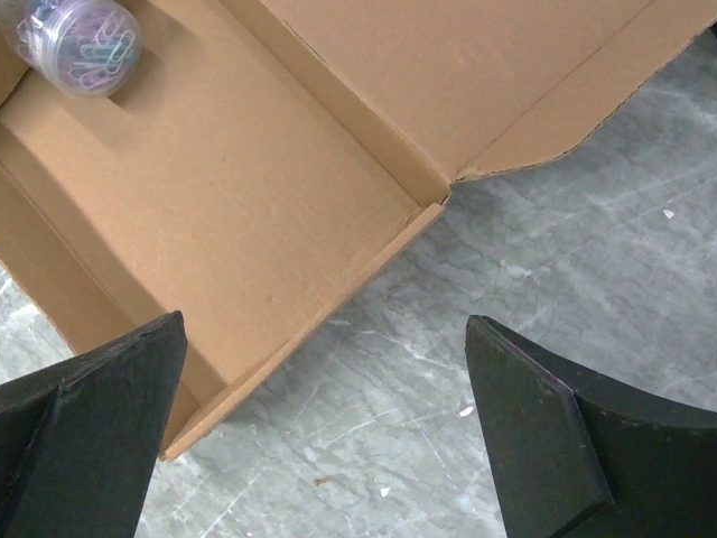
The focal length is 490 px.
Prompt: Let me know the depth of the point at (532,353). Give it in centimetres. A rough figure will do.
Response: 11 centimetres

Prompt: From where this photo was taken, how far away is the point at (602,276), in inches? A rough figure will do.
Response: 11 inches

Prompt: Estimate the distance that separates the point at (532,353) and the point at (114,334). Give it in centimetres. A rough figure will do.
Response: 25 centimetres

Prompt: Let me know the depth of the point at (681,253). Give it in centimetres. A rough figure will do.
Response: 26 centimetres

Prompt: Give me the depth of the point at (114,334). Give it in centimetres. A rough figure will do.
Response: 28 centimetres

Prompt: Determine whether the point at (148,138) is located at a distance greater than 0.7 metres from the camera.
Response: no

